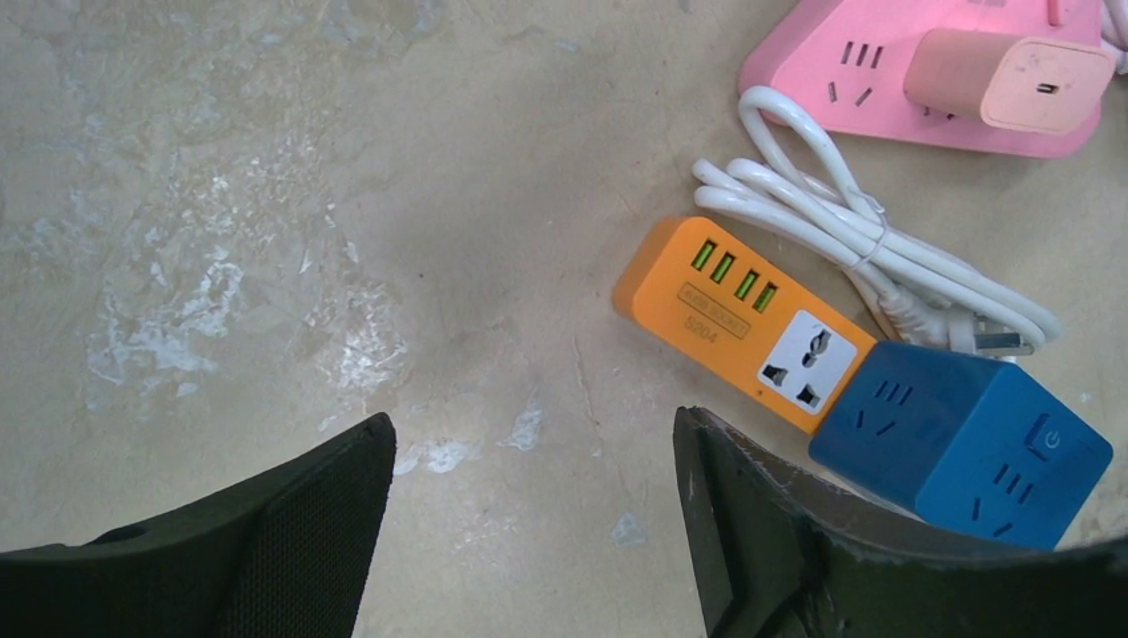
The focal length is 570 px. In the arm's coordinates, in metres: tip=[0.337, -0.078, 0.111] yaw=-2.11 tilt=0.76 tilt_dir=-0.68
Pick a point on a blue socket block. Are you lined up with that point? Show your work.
Blue socket block: at (946, 432)
Spot straight below the gripper: (521, 359)
Offset right in the picture: about 0.134 m
Offset up in the picture: about -0.014 m
Picture right, in the arm's axes = (cos(yaw), sin(yaw)) = (cos(-2.11), sin(-2.11)) = (-0.513, -0.858)
Picture up, in the arm's axes = (-sin(yaw), cos(yaw)) = (0.858, -0.513)
Move = offset right * picture right + offset up * picture up = 0.134 * (-0.513, -0.858) + (-0.014) * (0.858, -0.513) = (-0.081, -0.108) m
New position = tip + move = (0.337, -0.078) + (-0.081, -0.108) = (0.256, -0.186) m
Distance to move = sqrt((-0.081)^2 + (-0.108)^2) = 0.135 m
Lined up (within 0.02 m)? 0.135 >= 0.02, so no
